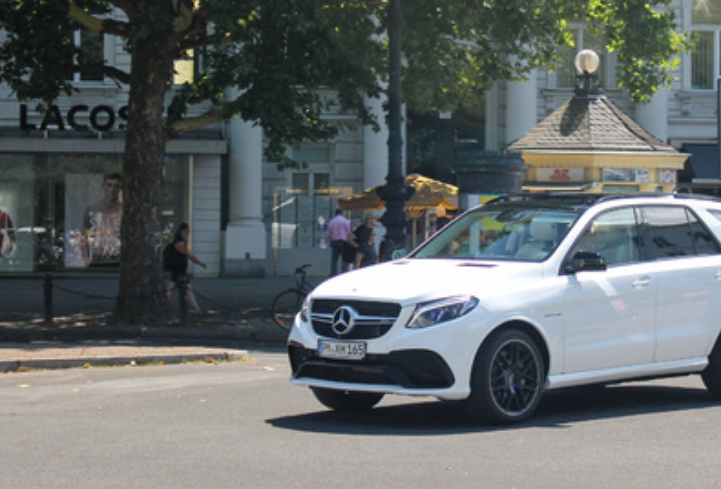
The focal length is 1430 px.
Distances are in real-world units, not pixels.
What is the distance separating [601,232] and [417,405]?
6.73 feet

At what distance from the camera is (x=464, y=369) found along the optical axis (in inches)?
386

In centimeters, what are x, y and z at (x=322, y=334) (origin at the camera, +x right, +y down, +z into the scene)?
(-27, 64, 1029)

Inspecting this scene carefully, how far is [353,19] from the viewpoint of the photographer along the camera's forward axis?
24.8 metres

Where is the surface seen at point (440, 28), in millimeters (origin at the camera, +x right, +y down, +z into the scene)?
(1355, -3654, 24131)

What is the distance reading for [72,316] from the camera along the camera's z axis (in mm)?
23399

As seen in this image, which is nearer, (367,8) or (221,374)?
(221,374)

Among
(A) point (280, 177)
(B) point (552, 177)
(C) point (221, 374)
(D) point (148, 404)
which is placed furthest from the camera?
(A) point (280, 177)

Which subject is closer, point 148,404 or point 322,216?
point 148,404

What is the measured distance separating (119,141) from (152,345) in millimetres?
16769

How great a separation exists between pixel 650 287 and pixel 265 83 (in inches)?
453

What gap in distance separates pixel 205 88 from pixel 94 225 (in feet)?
40.5

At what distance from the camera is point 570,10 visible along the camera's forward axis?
25.3 metres

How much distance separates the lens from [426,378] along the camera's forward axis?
976cm

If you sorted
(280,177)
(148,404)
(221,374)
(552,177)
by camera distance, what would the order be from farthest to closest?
(280,177) > (552,177) > (221,374) > (148,404)

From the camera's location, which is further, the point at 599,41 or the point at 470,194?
the point at 599,41

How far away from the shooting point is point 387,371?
9.81m

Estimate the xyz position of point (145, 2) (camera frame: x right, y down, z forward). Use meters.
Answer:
(-3.19, -3.59, 21.38)

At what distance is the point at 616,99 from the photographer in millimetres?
37478

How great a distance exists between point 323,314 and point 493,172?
1421cm

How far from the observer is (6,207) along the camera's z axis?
114ft

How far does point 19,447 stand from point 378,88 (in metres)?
14.9

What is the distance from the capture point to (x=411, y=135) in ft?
121
